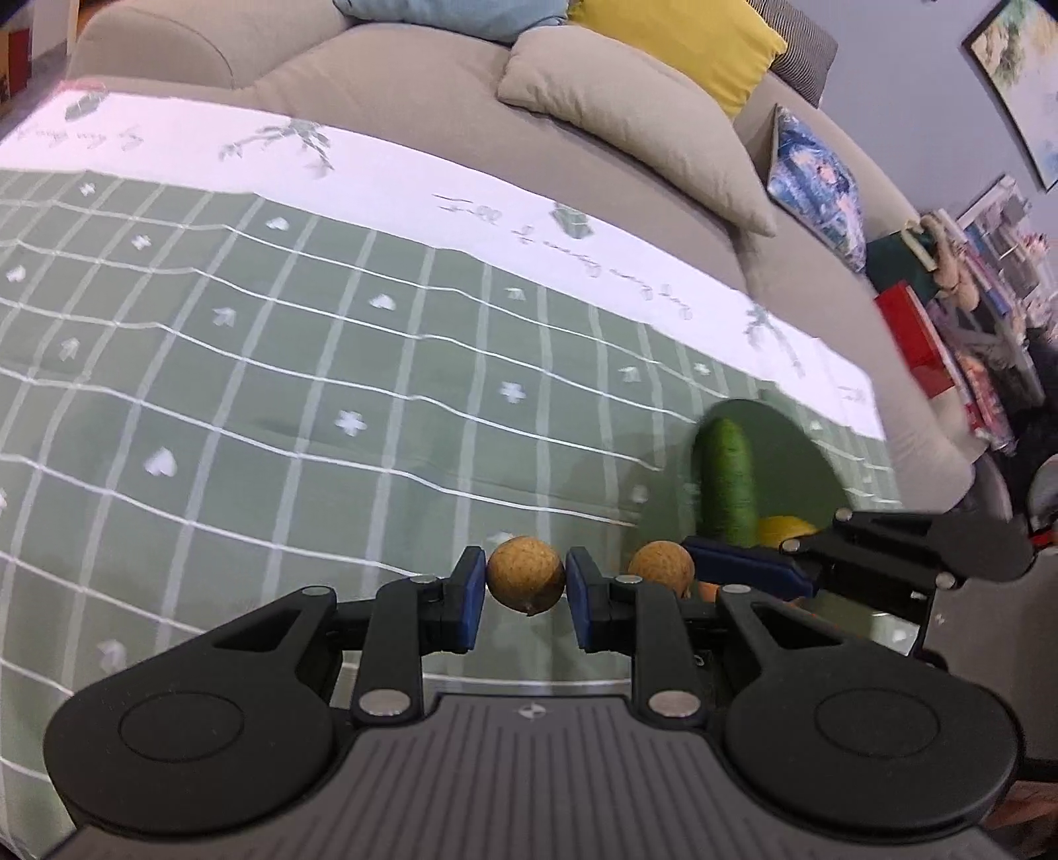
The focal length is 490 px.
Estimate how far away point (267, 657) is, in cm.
6.5
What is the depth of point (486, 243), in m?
0.385
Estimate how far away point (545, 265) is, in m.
0.404
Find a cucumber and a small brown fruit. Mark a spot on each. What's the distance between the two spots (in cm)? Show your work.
Cucumber: pixel (725, 503), depth: about 28.0 cm
Small brown fruit: pixel (527, 574), depth: about 14.0 cm
Offset in the image plane: about 11.9 cm
Depth offset = 28.0 - 14.0 = 14.0 cm
Straight-line distance = sqrt(offset in the image plane^2 + depth offset^2) = sqrt(11.9^2 + 14.0^2) = 18.4 cm
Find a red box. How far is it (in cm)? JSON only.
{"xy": [912, 329], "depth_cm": 83.6}
